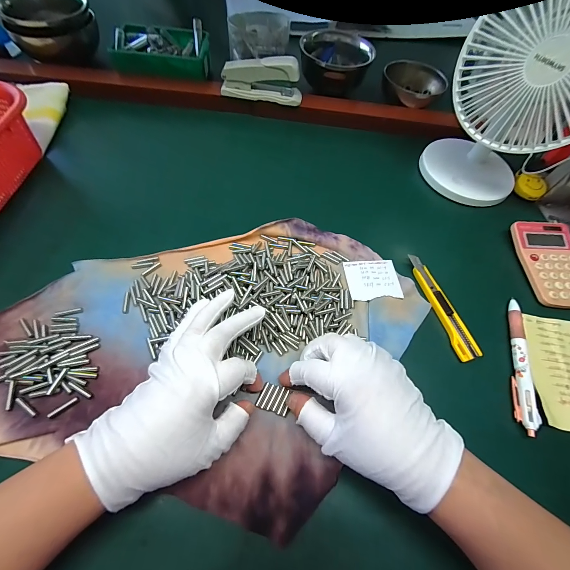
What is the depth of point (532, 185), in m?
0.41
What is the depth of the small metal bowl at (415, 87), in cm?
49.2
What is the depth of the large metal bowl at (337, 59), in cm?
51.1
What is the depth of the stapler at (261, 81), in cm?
43.0
